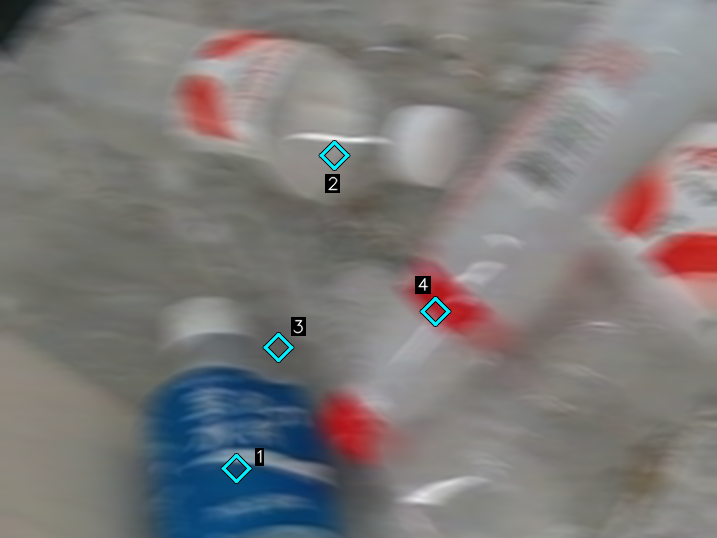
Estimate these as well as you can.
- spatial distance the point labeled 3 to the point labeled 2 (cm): 8.7
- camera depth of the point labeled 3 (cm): 43.2
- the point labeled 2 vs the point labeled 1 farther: point labeled 2
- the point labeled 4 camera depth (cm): 35.1
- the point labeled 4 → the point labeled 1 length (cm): 8.8
